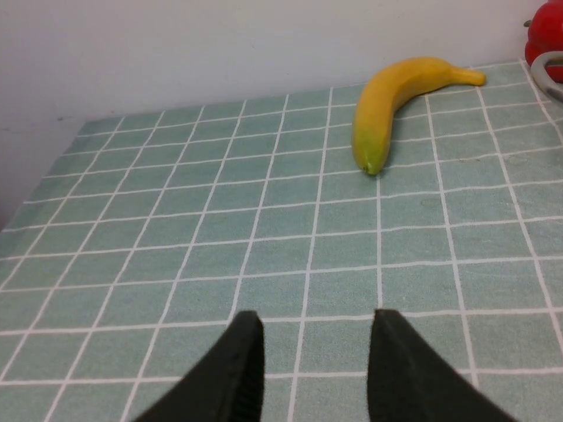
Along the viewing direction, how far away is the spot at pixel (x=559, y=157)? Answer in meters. Roughly 0.393 meters.
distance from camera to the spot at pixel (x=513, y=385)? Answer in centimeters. Roughly 26.2 centimeters.
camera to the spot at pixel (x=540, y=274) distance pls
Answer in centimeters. Roughly 31.2 centimeters.
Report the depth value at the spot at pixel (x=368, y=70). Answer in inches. Roughly 21.6 inches.
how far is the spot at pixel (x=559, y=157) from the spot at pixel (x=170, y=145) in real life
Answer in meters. Roughly 0.349 meters.
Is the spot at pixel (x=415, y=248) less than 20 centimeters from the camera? No.
